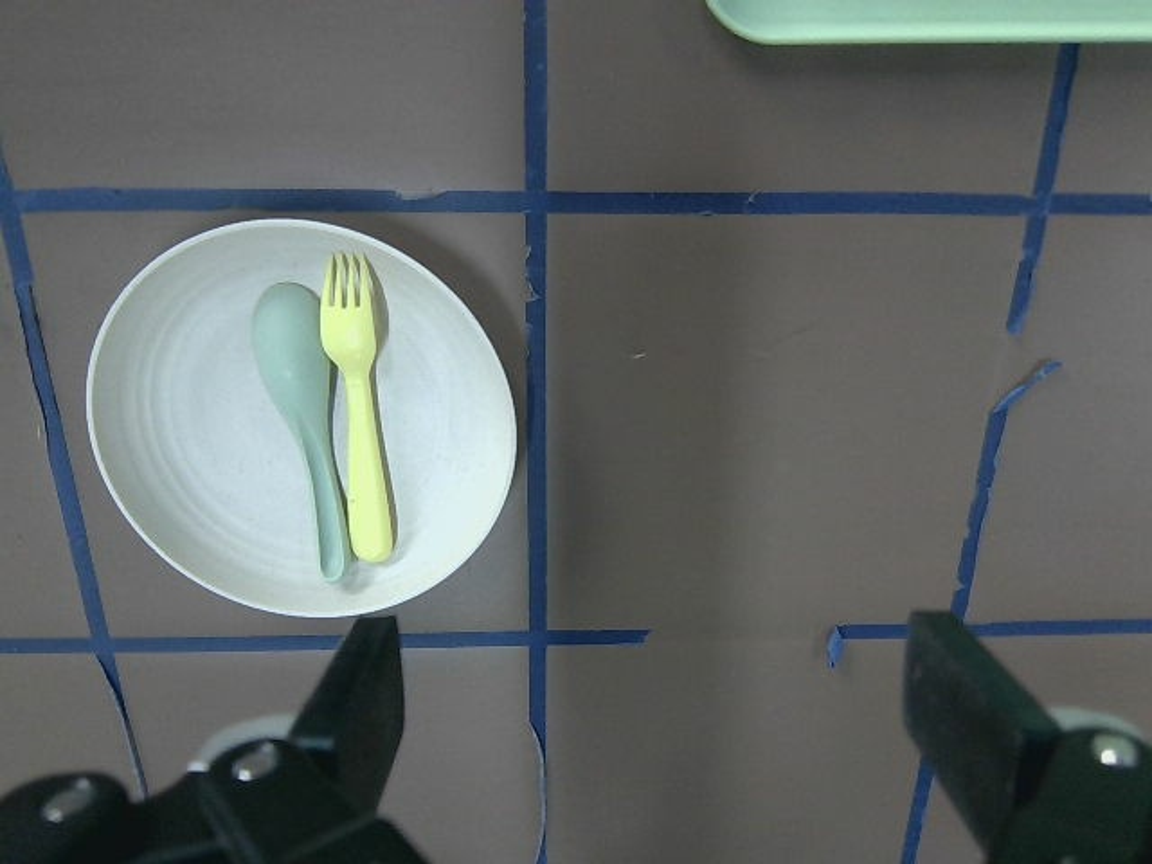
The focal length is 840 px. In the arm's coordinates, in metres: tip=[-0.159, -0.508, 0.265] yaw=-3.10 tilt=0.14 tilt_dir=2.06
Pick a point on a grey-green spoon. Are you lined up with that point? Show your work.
Grey-green spoon: pixel (294, 364)
Spot straight below the gripper: (591, 328)
Offset right in the picture ≈ -0.142 m
Offset up in the picture ≈ -0.010 m
Picture right, in the arm's axes = (cos(yaw), sin(yaw)) = (cos(-3.10), sin(-3.10)) = (-0.999, -0.042)
Picture up, in the arm's axes = (-sin(yaw), cos(yaw)) = (0.042, -0.999)
Move = offset right × picture right + offset up × picture up = -0.142 × (-0.999, -0.042) + (-0.010) × (0.042, -0.999) = (0.141, 0.016) m
New position = tip + move = (-0.159, -0.508) + (0.141, 0.016) = (-0.018, -0.492) m
Distance to move = √(0.141² + 0.016²) = 0.142 m
Lined up (within 0.02 m)? 0.142 ≥ 0.02, so no
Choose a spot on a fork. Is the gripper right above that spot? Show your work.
Fork: pixel (346, 310)
Spot straight below the gripper: (591, 328)
Offset right in the picture ≈ -0.113 m
Offset up in the picture ≈ 0.016 m
Picture right, in the arm's axes = (cos(yaw), sin(yaw)) = (cos(-3.10), sin(-3.10)) = (-0.999, -0.042)
Picture up, in the arm's axes = (-sin(yaw), cos(yaw)) = (0.042, -0.999)
Move = offset right × picture right + offset up × picture up = -0.113 × (-0.999, -0.042) + 0.016 × (0.042, -0.999) = (0.114, -0.011) m
New position = tip + move = (-0.159, -0.508) + (0.114, -0.011) = (-0.045, -0.519) m
Distance to move = √(0.114² + (-0.011)²) = 0.115 m
Lined up (within 0.02 m)? 0.115 ≥ 0.02, so no
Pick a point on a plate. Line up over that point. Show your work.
Plate: pixel (198, 458)
Spot straight below the gripper: (591, 328)
Offset right in the picture ≈ -0.199 m
Offset up in the picture ≈ -0.060 m
Picture right, in the arm's axes = (cos(yaw), sin(yaw)) = (cos(-3.10), sin(-3.10)) = (-0.999, -0.042)
Picture up, in the arm's axes = (-sin(yaw), cos(yaw)) = (0.042, -0.999)
Move = offset right × picture right + offset up × picture up = -0.199 × (-0.999, -0.042) + (-0.060) × (0.042, -0.999) = (0.196, 0.068) m
New position = tip + move = (-0.159, -0.508) + (0.196, 0.068) = (0.037, -0.440) m
Distance to move = √(0.196² + 0.068²) = 0.207 m
Lined up before the move (within 0.02 m)? 0.207 ≥ 0.02, so no
